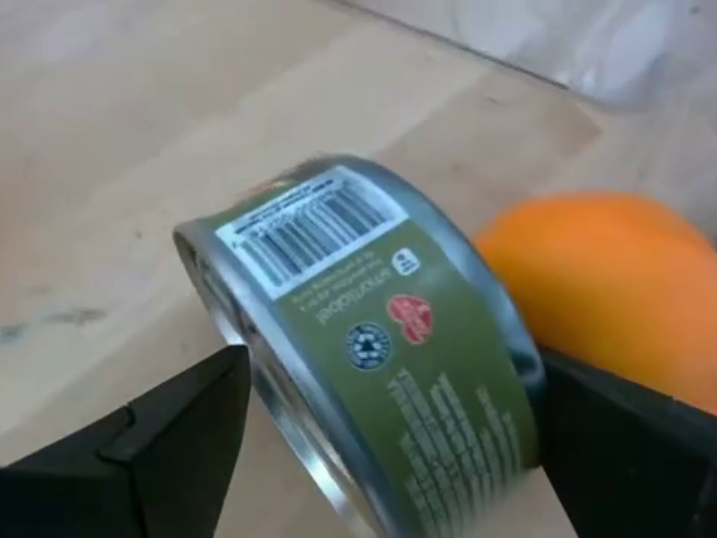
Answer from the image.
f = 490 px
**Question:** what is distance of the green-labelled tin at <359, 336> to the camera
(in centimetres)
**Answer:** About 7.4 centimetres

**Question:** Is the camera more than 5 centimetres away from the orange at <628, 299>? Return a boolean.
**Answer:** True

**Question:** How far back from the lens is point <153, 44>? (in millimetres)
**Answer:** About 169 millimetres

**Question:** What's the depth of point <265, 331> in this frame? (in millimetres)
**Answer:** About 72 millimetres

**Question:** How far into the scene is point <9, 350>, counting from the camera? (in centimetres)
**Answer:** About 13.1 centimetres

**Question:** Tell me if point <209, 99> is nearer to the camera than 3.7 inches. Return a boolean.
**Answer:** False

